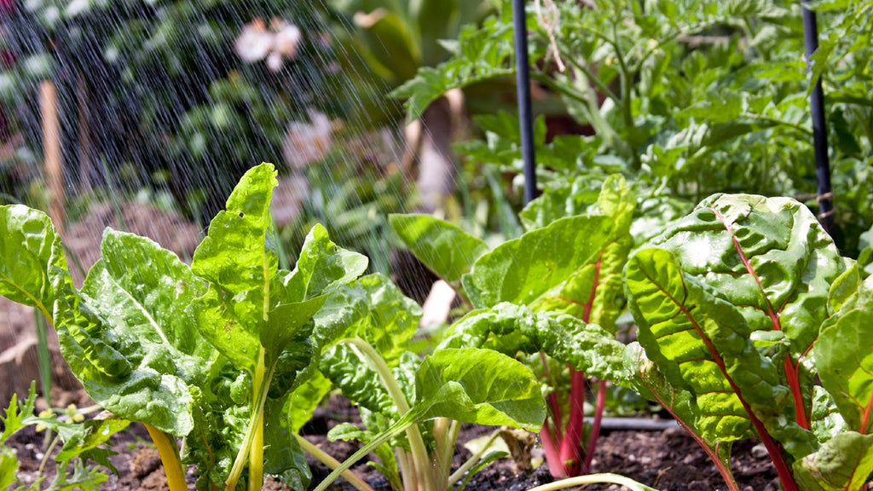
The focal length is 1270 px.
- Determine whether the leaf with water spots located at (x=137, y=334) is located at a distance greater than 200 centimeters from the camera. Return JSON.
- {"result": false}
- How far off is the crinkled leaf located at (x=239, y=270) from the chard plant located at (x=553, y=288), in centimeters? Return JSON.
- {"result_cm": 43}
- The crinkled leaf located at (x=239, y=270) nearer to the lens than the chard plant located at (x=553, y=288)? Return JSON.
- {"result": true}
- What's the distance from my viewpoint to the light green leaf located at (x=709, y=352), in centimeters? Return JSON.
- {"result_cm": 121}
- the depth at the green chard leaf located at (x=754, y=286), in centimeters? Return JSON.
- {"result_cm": 125}
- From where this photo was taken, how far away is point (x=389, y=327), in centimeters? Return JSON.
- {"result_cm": 153}
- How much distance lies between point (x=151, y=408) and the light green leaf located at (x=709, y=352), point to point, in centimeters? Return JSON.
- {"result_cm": 53}
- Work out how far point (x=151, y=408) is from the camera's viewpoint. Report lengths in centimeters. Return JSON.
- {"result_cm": 120}
